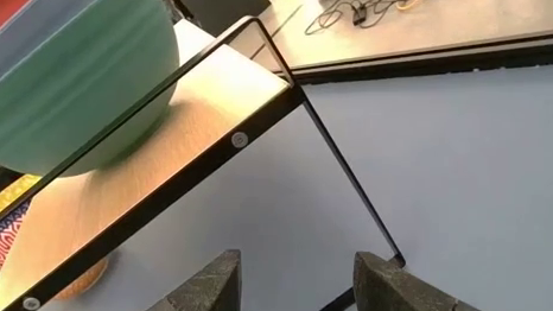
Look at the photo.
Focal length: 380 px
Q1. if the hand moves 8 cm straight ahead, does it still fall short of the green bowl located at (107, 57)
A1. yep

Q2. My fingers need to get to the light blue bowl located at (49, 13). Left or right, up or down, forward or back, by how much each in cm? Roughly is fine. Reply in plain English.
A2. The TCP reaches the light blue bowl located at (49, 13) after a tool-frame translation of 11 cm to the left, 8 cm up and 10 cm forward.

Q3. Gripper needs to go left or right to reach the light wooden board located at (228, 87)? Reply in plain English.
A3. The lateral correction needed for the light wooden board located at (228, 87) is to the left.

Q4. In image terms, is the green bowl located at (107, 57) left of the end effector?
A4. yep

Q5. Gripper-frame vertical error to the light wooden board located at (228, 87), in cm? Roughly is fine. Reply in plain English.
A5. For the arm to point straight at the light wooden board located at (228, 87), its up/down shift in gripper coordinates is 4 cm up.

